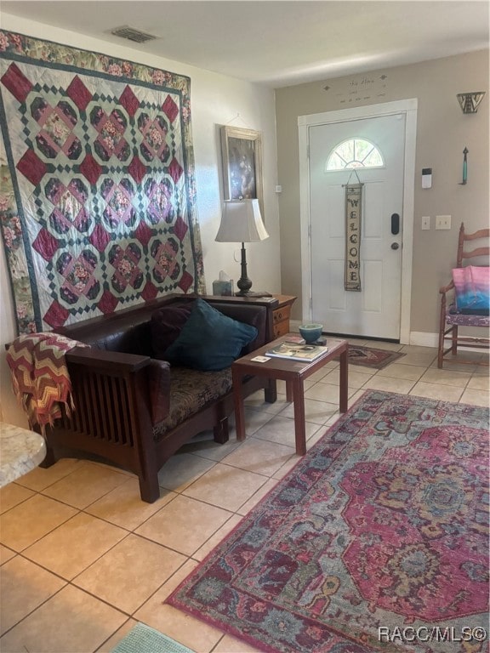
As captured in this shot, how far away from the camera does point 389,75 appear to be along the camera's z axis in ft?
13.4

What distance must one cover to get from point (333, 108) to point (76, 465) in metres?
3.64

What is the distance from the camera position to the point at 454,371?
149 inches

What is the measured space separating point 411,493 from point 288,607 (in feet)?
2.91

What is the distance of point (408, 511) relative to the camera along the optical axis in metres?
2.16

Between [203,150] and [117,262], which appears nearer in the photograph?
[117,262]

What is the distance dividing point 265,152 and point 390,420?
2.85 meters

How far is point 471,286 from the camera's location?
12.3ft

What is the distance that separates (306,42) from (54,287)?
2.27 m

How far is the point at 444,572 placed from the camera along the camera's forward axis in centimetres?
180

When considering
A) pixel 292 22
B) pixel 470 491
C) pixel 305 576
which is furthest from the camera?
pixel 292 22

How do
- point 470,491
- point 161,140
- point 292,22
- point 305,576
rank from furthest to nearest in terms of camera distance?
point 161,140, point 292,22, point 470,491, point 305,576

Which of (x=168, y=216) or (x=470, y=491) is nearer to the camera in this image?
(x=470, y=491)

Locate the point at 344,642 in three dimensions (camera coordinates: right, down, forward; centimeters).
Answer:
(32, 100, 155)

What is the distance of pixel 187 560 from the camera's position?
6.41 feet

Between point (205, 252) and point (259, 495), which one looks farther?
point (205, 252)

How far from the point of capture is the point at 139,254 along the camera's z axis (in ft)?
11.0

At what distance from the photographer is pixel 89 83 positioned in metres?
2.91

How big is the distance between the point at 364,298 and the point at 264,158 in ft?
5.34

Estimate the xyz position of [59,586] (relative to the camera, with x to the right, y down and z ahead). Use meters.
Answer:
(-0.70, 0.99, 1.86)

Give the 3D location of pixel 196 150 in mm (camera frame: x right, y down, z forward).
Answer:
(-381, -1367, 3814)

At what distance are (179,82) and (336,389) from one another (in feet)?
8.21

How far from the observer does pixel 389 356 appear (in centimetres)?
422
